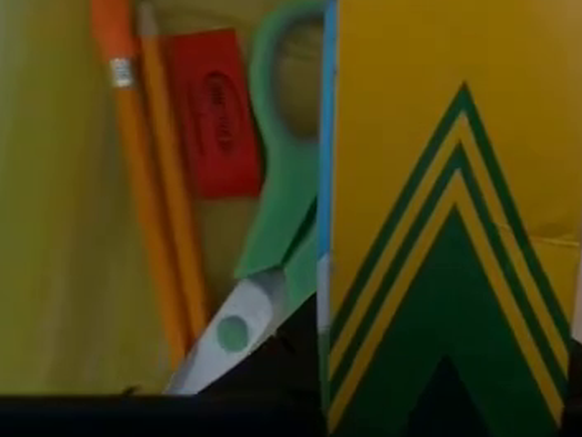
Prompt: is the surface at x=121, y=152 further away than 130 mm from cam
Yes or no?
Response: Yes

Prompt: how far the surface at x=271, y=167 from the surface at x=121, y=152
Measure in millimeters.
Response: About 45 mm

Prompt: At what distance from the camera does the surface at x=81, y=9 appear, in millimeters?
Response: About 160 mm

